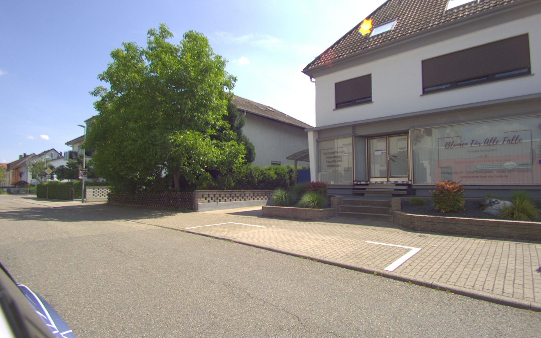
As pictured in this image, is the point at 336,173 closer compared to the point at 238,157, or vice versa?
the point at 336,173

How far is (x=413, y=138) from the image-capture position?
11.6 m

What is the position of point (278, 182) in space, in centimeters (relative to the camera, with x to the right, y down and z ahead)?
(83, 95, 1852)

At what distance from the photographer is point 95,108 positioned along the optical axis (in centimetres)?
1910

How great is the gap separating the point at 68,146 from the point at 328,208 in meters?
48.8

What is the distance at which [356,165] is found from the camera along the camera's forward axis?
13205 millimetres

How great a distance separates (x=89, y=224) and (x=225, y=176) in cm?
965

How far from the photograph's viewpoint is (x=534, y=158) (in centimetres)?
919

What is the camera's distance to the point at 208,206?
547 inches

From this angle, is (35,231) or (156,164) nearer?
(35,231)

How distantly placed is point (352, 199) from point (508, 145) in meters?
5.55

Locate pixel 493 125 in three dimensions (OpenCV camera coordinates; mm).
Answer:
(8031, -1473, 9945)

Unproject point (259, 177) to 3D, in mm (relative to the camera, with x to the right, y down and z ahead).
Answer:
(-422, 548, 17123)

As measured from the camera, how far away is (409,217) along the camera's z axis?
24.9ft

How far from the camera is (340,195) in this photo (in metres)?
11.2

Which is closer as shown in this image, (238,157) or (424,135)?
(424,135)

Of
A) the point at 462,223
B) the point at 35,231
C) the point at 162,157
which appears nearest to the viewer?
the point at 462,223

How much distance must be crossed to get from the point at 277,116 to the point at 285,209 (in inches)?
604

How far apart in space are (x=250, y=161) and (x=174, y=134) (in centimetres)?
624

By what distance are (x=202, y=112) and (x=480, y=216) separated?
39.0ft

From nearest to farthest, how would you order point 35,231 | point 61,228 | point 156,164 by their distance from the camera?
point 35,231 < point 61,228 < point 156,164

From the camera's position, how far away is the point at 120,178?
63.7ft

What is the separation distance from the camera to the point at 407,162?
12.4 meters
